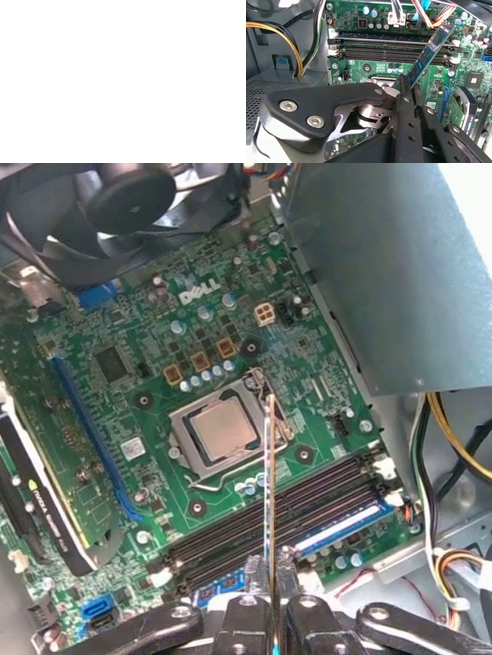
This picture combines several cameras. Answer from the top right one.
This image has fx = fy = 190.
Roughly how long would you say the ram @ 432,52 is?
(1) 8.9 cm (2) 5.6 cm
(2) 5.6 cm
